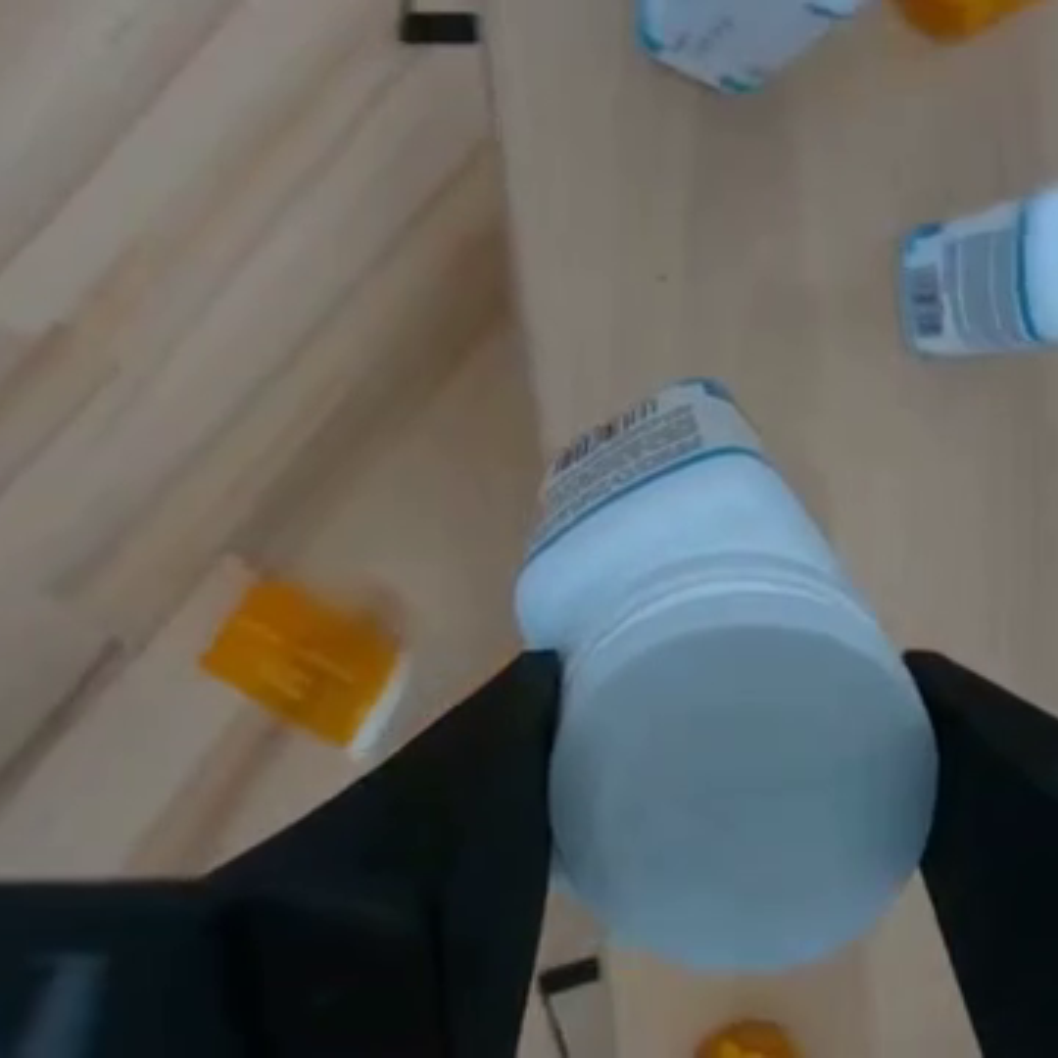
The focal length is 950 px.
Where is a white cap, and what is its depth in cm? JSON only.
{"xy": [742, 765], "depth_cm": 8.8}
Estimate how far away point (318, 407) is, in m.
0.365
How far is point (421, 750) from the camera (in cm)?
7.8
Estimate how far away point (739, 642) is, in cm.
8.5
